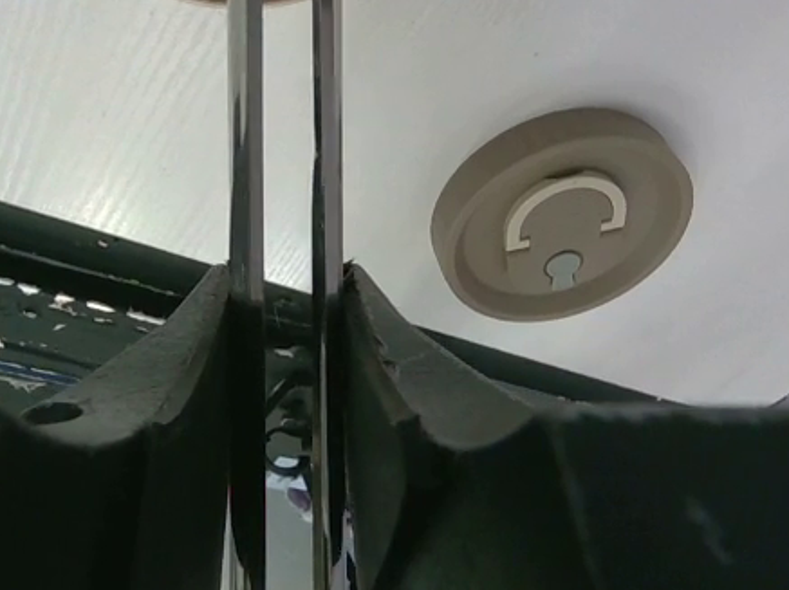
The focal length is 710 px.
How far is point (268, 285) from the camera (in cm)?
36.0
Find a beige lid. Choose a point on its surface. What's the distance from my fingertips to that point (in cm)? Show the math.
Where the fingertips would meet: at (287, 273), depth ≈ 14.9 cm
Beige lid: at (571, 204), depth ≈ 30.9 cm
Forward = object depth - fingertip depth = 30.9 - 14.9 = 16.0 cm
Right of the fingertips ≈ 12.3 cm
Down from the fingertips ≈ -1.2 cm
Straight-line distance = √(forward² + right² + down²) = √(16.0² + 12.3² + (-1.2)²) = 20.2 cm
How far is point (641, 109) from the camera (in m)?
0.301
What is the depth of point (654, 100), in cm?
29.8
